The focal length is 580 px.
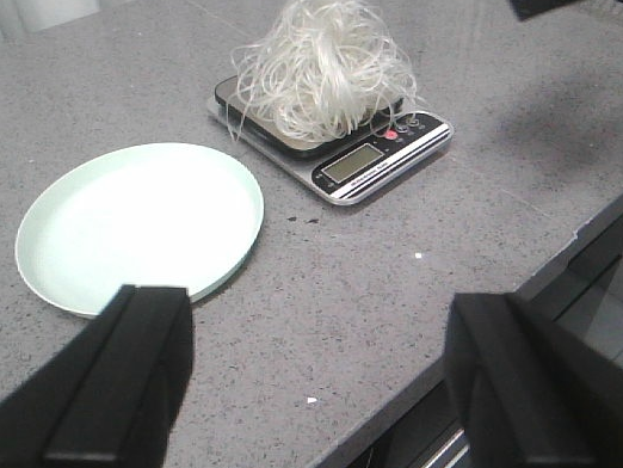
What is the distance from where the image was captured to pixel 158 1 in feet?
2.536

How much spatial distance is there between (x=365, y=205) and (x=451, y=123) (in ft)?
0.470

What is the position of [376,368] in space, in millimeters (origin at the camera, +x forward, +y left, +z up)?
(376, -41, -84)

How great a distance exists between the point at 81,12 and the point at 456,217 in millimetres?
569

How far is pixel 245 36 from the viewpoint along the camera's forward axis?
2.279 feet

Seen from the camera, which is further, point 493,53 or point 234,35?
point 234,35

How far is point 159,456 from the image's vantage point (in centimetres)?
9.4

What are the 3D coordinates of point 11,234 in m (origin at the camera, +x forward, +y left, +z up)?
(0.473, 0.237, 0.000)

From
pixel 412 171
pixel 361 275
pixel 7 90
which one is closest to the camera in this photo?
pixel 361 275

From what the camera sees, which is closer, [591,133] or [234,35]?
[591,133]

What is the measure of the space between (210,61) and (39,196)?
26.9cm

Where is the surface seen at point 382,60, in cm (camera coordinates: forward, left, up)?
(48.6, -6.0, 14.7)

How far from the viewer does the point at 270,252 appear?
1.464 feet

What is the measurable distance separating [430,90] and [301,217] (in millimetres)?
227

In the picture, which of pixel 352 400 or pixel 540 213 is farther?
pixel 540 213

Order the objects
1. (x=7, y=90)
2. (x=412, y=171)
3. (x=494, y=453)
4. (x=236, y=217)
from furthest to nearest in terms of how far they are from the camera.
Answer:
(x=7, y=90), (x=412, y=171), (x=236, y=217), (x=494, y=453)

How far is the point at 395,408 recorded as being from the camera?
37.2cm

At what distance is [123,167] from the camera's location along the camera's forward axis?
20.06 inches

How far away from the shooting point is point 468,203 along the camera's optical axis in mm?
475

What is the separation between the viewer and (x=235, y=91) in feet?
1.771

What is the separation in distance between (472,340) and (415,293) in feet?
1.052

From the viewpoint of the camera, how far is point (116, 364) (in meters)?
0.089

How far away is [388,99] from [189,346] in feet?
1.391
